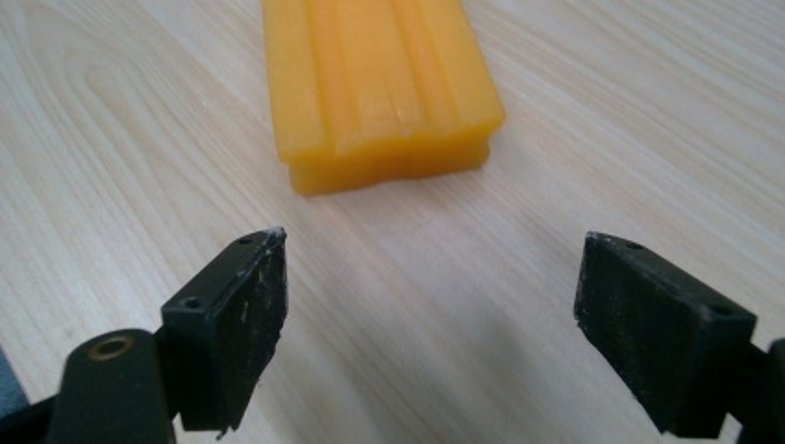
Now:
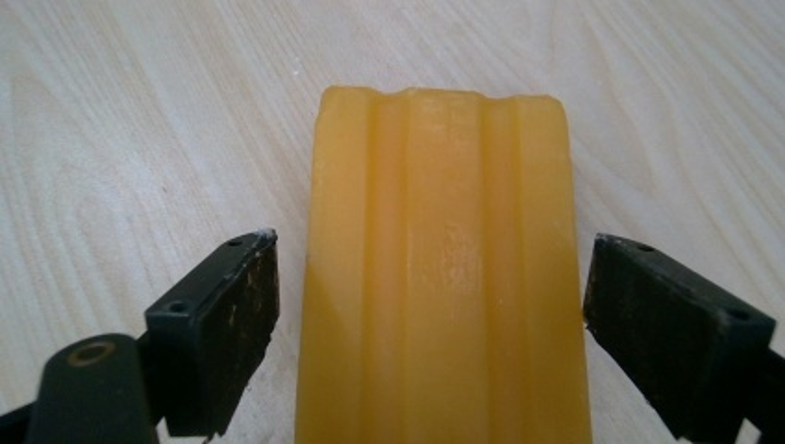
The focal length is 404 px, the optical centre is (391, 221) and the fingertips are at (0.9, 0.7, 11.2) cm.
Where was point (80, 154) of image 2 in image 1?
[83, 42]
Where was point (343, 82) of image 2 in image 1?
out of view
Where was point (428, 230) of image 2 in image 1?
out of view
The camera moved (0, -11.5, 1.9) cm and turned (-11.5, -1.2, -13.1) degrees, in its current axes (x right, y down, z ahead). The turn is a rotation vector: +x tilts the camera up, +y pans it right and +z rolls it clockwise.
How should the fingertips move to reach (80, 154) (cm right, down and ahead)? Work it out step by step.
Same point in image 1: (83, 42)
Lens distortion: small
Corrected for the turn = (83, 42) rotated by (11.5, 1.2, 13.1) degrees = (118, -138)
Shift in y = -138 - 154 = -292 px
Pixels from centre = -138 - 221 = -359 px
Depth = (focal length · move down - pixels from centre · move ahead) / shift = (404 · (-11.5) - (-359) · 1.9) / (-292) = (-4646 - (-682.1)) / (-292) = -3963.9 / (-292) = 13.6 cm
Right of the camera = (x - centre x) · depth / focal length = (80 - 391) · 13.6 / 404 = -10.5 cm
Down from the camera = (y - centre y) · depth / focal length = (154 - 221) · 13.6 / 404 = -2.3 cm
From the fingertips = (right, down, depth) - fingertips = (-10.5, -2.3, 13.6) - (0.9, 0.7, 11.2) = (-11.4, -3.0, 2.4) cm
Would the fingertips close on that exact spot? no
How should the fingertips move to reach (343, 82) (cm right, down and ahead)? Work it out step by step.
Same point in image 1: out of view, so can't triangulate
Estimated depth ≈ 14.5 cm
Right of the camera = (x - centre x) · depth / focal length = (343 - 391) · 14.5 / 404 = -1.7 cm
Down from the camera = (y - centre y) · depth / focal length = (82 - 221) · 14.5 / 404 = -5.0 cm
From the fingertips = (right, down, depth) - fingertips = (-1.7, -5.0, 14.5) - (0.9, 0.7, 11.2) = (-2.6, -5.7, 3.3) cm
Would the fingertips close on that exact spot? no
